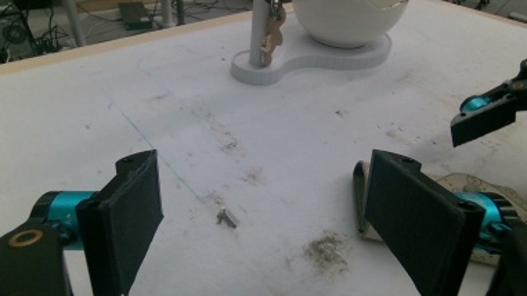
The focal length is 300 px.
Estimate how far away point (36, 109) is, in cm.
27.3
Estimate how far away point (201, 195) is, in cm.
21.1
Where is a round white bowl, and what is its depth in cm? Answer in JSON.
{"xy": [345, 24], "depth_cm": 33.6}
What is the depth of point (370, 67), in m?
0.37
